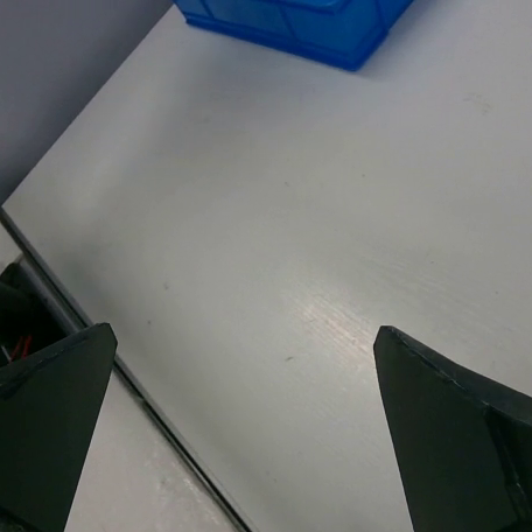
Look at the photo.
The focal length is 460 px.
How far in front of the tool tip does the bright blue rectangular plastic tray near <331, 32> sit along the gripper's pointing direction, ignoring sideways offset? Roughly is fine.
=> Approx. 39 centimetres.
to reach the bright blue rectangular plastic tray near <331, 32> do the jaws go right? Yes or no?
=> yes
